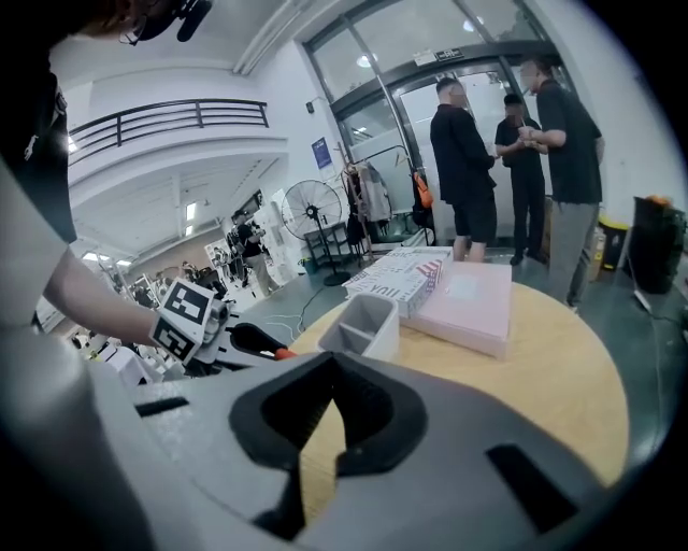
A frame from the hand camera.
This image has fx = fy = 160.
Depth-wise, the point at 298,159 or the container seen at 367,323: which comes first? container seen at 367,323
